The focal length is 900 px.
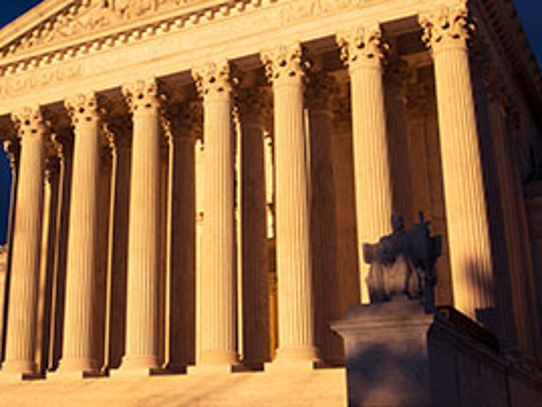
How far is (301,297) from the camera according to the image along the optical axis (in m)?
29.3

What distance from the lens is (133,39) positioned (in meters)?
35.1

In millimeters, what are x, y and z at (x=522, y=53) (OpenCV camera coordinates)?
(9843, -5925, 37247)

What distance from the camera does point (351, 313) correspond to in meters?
17.1

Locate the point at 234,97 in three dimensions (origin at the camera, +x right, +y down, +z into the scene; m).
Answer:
(-1.34, -3.91, 33.51)

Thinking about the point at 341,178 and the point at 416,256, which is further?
the point at 341,178

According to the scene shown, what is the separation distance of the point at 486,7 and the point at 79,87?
51.2 ft

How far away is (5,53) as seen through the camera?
37.8 metres

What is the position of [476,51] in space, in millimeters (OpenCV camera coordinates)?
(6728, -5032, 31018)

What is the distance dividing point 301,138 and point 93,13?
1114cm

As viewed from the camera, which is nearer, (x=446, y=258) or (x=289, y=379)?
(x=289, y=379)

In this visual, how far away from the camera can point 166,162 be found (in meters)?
40.1

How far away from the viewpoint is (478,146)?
2864 centimetres

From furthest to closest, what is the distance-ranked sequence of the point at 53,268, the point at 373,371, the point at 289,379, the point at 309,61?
1. the point at 53,268
2. the point at 309,61
3. the point at 289,379
4. the point at 373,371

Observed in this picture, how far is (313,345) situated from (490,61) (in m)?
12.0

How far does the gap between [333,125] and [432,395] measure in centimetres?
2253

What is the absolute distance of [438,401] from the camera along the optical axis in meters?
16.4

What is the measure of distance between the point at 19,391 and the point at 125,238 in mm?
9831

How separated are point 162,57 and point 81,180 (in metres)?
5.77

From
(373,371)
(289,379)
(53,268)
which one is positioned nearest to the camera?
(373,371)

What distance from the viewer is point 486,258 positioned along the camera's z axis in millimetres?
27003

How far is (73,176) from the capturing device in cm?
3676
